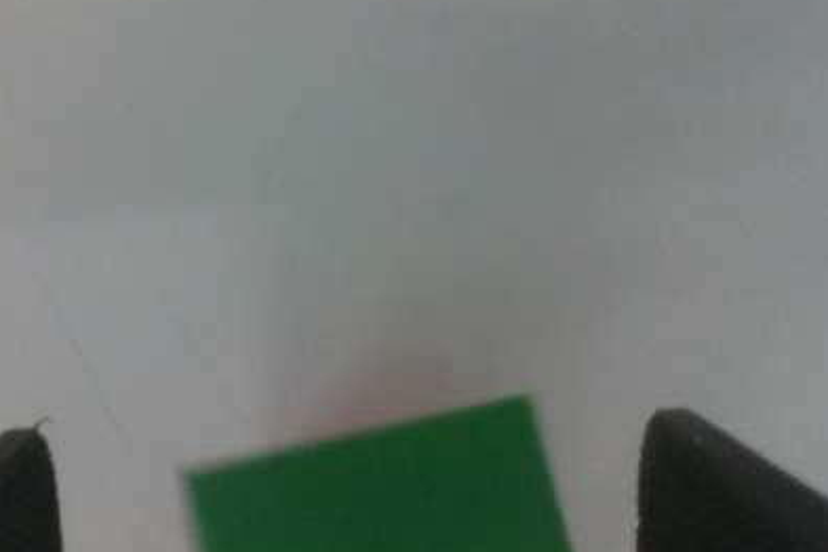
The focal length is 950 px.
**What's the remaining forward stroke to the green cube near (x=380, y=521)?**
Approximately 1.0 cm

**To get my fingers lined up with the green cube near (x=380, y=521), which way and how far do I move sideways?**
Right by 0.4 cm

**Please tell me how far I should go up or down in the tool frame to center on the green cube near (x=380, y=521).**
Down by 1.4 cm

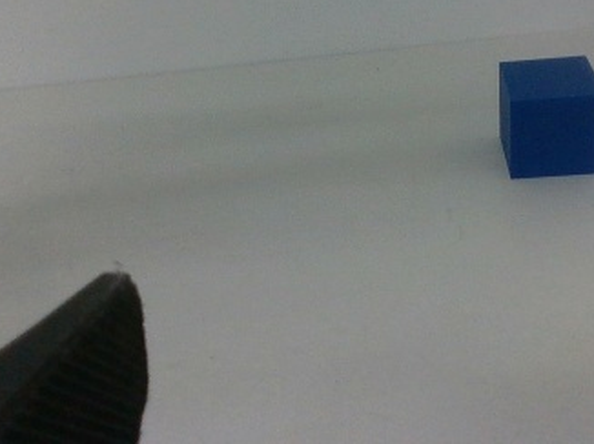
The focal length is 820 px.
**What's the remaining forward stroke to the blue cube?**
Approximately 31.8 cm

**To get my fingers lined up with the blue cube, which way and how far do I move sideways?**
Right by 10.3 cm

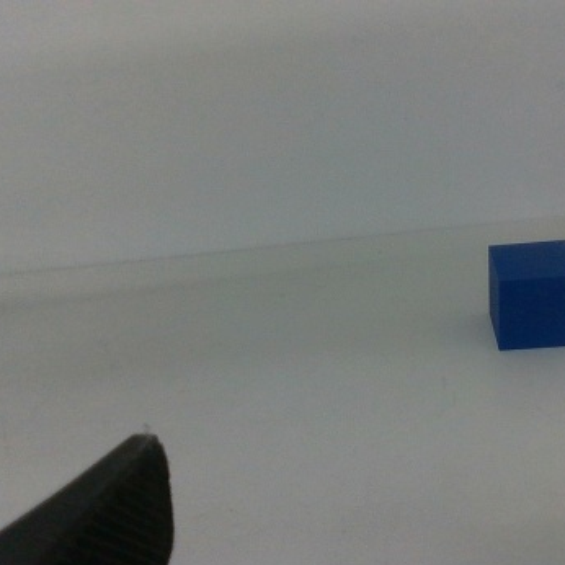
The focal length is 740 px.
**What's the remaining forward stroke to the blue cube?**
Approximately 31.8 cm

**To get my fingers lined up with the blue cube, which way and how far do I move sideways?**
Right by 10.2 cm

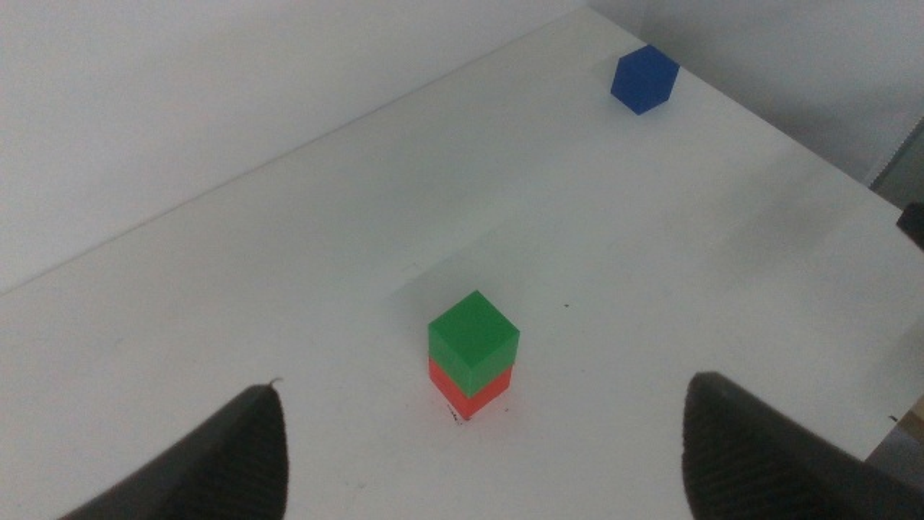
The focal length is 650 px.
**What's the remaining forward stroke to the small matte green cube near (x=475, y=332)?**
Approximately 33.4 cm

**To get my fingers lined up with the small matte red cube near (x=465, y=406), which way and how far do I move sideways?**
Left by 0.1 cm

